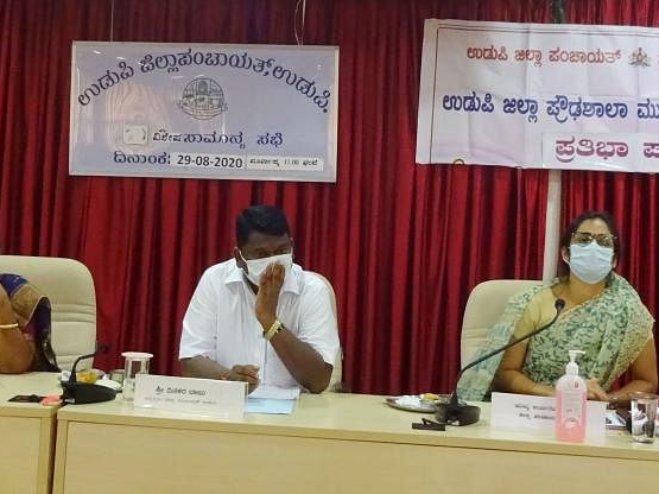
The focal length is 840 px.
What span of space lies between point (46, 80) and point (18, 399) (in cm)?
207

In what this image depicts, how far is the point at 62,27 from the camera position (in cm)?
354

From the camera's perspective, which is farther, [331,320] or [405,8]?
[405,8]

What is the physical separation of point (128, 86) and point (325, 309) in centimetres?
156

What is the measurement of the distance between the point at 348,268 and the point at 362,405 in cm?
143

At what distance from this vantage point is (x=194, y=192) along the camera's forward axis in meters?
3.43

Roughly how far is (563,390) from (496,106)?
1.86 metres

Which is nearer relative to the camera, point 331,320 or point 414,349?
point 331,320

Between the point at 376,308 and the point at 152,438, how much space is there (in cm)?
177

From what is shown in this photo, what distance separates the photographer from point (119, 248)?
348cm

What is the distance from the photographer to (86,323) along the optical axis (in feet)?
9.32

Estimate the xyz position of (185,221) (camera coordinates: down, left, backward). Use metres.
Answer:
(-0.10, 0.57, -3.42)

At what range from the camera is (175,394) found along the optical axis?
1.74m

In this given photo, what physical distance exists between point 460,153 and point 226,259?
103cm

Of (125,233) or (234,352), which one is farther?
(125,233)

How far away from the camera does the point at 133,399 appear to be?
1.83 meters

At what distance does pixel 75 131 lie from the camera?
348 centimetres

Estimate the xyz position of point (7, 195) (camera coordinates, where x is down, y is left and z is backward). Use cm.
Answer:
(-21, 130, -353)

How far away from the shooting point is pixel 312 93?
3.34 metres

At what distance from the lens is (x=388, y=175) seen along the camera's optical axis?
3345mm

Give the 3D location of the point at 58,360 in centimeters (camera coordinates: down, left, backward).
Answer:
(37, 87, -278)
